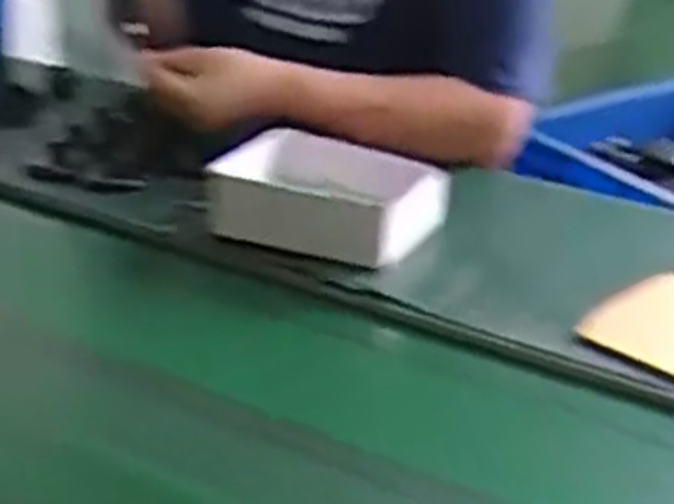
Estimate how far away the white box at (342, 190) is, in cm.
99.8
